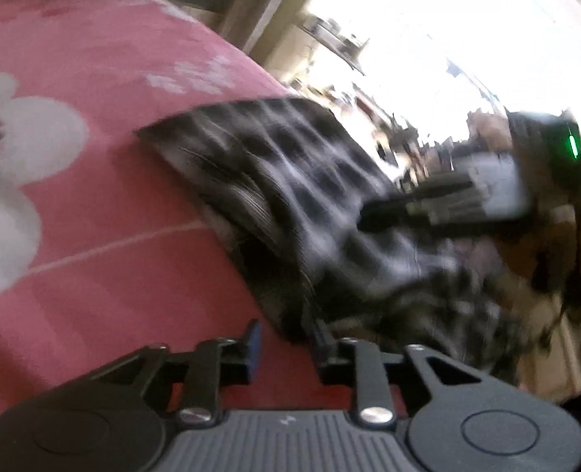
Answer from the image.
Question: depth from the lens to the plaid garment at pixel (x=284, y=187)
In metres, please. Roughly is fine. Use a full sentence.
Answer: The camera is separated from the plaid garment at pixel (x=284, y=187) by 0.23 metres.

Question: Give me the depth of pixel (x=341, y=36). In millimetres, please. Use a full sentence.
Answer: The distance from the camera to pixel (x=341, y=36) is 1612 millimetres.

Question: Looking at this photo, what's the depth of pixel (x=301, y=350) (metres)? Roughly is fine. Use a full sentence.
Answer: Along the camera's viewing axis, pixel (x=301, y=350) is 0.18 metres out.

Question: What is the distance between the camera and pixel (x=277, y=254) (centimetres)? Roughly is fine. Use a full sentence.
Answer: The camera sees pixel (x=277, y=254) at a depth of 19 centimetres.

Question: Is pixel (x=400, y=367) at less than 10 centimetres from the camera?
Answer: Yep

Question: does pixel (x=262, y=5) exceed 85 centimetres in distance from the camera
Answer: Yep

